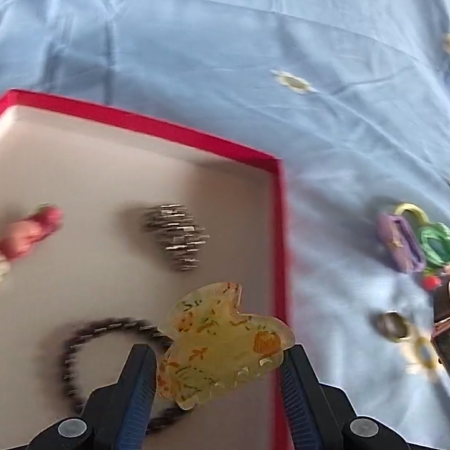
Input: I need the width of the yellow hair clip seen at column 222, row 347. (in millimeters) Tell me briefly.
Output: Probably around 36 mm.
Input: Which is closer to the camera if you compare the yellow hair clip seen at column 222, row 347 and the blue bedspread seen at column 364, row 24? Tell me briefly.
Output: The yellow hair clip is in front.
Input: What distance separates the yellow hair clip seen at column 222, row 347 from the blue bedspread seen at column 364, row 24 (millimeters)? Tell me briefly.
Output: Somewhere around 516 mm.
